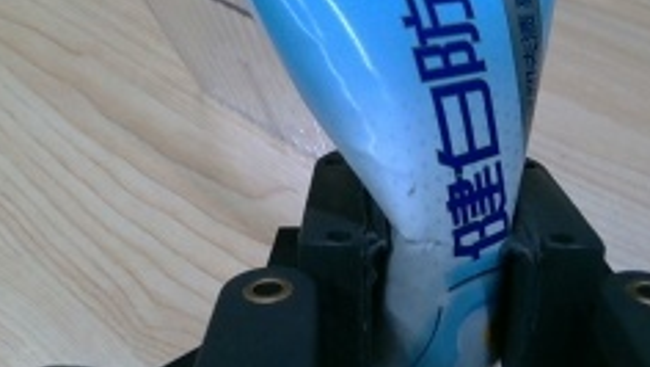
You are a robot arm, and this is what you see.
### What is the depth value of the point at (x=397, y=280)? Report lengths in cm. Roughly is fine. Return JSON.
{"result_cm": 8}

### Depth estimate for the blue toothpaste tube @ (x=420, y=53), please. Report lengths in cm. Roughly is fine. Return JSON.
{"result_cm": 8}

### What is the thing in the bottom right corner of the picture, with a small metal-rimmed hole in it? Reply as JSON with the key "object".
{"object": "black gripper part"}

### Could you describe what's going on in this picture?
A black gripper has its two jaws on either side of a blue and white tube printed with dark blue Chinese characters. Behind it is a pale surface with a wood-grain pattern, and something clear and see-through lies near the top left.

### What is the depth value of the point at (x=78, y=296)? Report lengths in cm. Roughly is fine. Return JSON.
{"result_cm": 24}

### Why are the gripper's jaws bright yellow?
They aren't yellow; they're black.

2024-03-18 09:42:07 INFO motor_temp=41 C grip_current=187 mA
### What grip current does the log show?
187 mA

